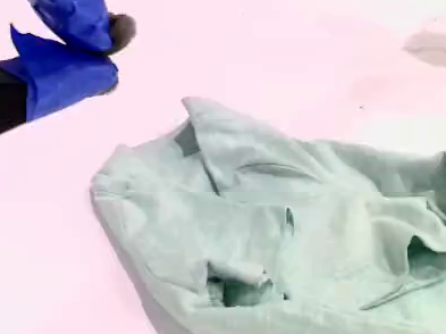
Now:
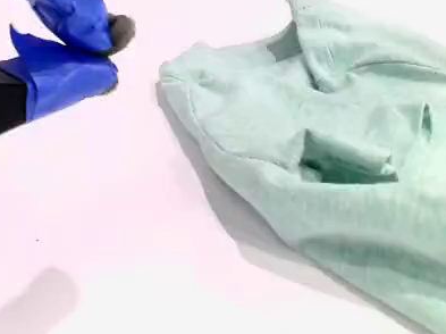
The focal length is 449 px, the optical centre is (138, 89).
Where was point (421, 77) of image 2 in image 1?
[285, 174]
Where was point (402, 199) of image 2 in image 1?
[266, 316]
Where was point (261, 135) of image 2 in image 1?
[178, 254]
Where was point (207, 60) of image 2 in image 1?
[130, 166]
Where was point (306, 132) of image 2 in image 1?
[208, 262]
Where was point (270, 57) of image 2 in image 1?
[178, 150]
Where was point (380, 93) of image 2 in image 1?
[259, 192]
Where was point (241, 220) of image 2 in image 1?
[173, 329]
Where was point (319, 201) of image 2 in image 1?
[218, 321]
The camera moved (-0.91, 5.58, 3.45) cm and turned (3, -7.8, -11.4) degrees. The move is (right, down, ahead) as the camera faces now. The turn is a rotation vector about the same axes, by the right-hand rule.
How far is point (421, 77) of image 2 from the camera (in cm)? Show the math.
In image 1: (285, 174)
Lens distortion: small
Corrected for the turn = (285, 174) rotated by (-3, 7.8, 11.4) degrees = (334, 240)
Shift in y = 240 - 77 = 163 px
Pixels from centre = 240 - 89 = 151 px
Depth = (focal length * move down - pixels from centre * move ahead) / shift = (449 * 5.58 - 151 * 3.45) / 163 = (2505.42 - 520.95) / 163 = 1984.47 / 163 = 12.2 cm
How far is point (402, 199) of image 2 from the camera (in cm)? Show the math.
In image 1: (266, 316)
Lens distortion: small
Corrected for the turn = (266, 316) rotated by (-3, 7.8, 11.4) degrees = (285, 386)
Shift in y = 386 - 199 = 187 px
Pixels from centre = 386 - 89 = 297 px
Depth = (focal length * move down - pixels from centre * move ahead) / shift = (449 * 5.58 - 297 * 3.45) / 187 = (2505.42 - 1024.65) / 187 = 1480.77 / 187 = 7.9 cm
